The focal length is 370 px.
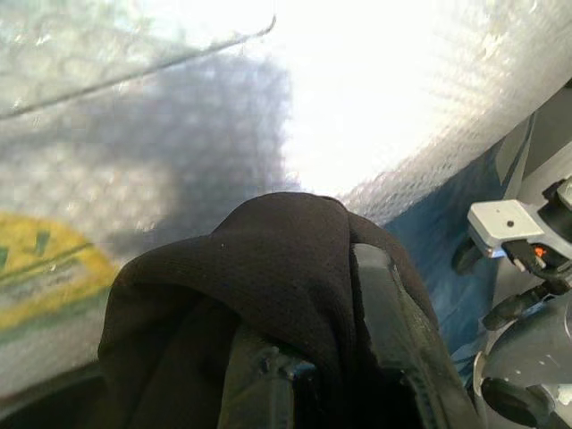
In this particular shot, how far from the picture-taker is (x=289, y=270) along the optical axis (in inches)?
2.62

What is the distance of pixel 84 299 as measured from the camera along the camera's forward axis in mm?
184

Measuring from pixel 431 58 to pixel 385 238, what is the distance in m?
0.115

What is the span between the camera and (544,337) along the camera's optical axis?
31.4 centimetres

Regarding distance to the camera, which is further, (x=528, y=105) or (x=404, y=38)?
(x=528, y=105)

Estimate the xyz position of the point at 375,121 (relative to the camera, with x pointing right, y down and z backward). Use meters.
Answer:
(0.046, -0.049, -0.194)

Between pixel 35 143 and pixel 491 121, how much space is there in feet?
0.997

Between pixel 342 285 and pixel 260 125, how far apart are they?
0.345ft

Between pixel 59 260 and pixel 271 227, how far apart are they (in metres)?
0.121

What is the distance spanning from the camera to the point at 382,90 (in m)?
0.180

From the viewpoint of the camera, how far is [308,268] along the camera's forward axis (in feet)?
0.223

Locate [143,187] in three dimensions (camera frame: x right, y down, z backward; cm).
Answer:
(-6.0, -1.1, -15.0)

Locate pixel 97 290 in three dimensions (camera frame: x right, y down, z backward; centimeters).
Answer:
(-9.6, 3.9, -18.3)

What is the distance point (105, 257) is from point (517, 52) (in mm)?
267

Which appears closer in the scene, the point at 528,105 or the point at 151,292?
the point at 151,292

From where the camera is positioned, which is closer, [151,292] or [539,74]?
[151,292]

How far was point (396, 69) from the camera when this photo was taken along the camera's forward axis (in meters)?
0.175

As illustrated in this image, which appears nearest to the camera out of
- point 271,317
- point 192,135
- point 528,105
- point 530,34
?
point 271,317

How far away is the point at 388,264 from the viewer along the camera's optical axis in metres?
0.079

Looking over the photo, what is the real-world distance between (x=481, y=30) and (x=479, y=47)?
0.011 m

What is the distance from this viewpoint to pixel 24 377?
21.7 centimetres

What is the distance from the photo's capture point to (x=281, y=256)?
2.71 inches

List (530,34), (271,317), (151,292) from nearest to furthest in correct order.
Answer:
1. (271,317)
2. (151,292)
3. (530,34)
